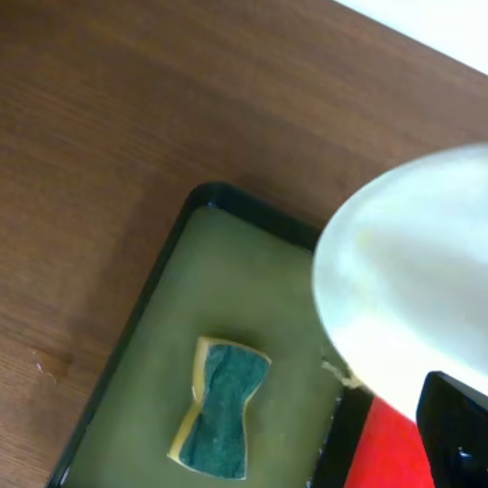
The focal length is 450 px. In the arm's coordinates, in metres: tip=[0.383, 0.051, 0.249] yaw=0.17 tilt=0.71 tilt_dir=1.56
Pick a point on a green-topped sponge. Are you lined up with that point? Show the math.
Green-topped sponge: at (231, 367)
Spot straight below the gripper: (149, 363)
Error right in the image ≈ 0.060 m
Error up in the image ≈ -0.001 m
Image right, in the arm's axes = (cos(yaw), sin(yaw)) = (cos(0.17), sin(0.17)) = (0.986, 0.169)
Image up, in the arm's axes = (-sin(yaw), cos(yaw)) = (-0.169, 0.986)
Move = error right × image right + error up × image up = 0.060 × (0.986, 0.169) + (-0.001) × (-0.169, 0.986) = (0.059, 0.009) m
Target = tip + move = (0.383, 0.051) + (0.059, 0.009) = (0.442, 0.060) m
Length of the move = √(0.059² + 0.009²) = 0.060 m
Lined up (within 0.02 m)? 0.060 ≥ 0.02, so no
